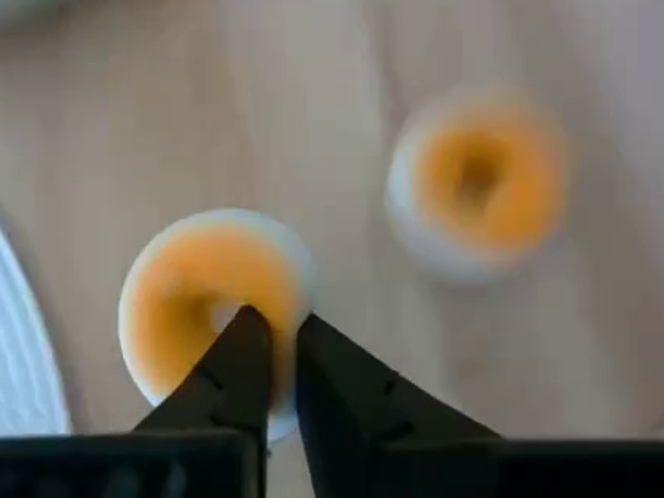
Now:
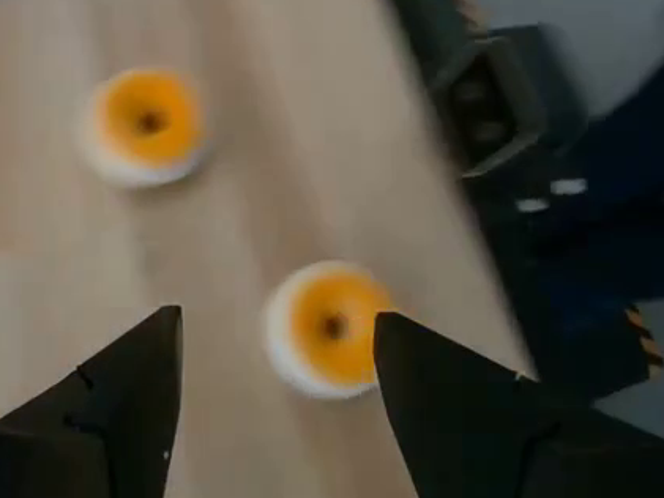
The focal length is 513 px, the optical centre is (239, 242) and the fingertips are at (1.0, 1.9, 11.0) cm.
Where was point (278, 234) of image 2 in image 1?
[632, 346]
